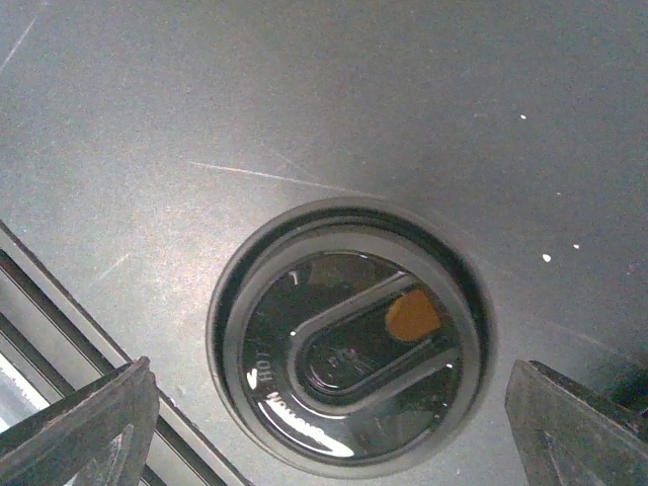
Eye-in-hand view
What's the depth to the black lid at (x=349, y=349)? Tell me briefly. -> The distance between the lens and the black lid at (x=349, y=349) is 0.110 m.
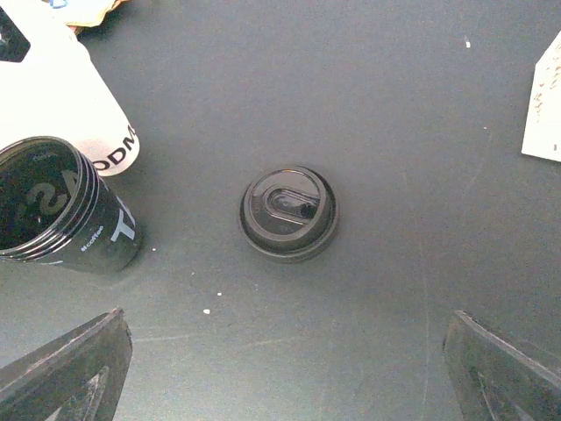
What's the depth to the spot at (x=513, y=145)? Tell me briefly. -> The distance between the lens and the spot at (x=513, y=145) is 0.311 m.
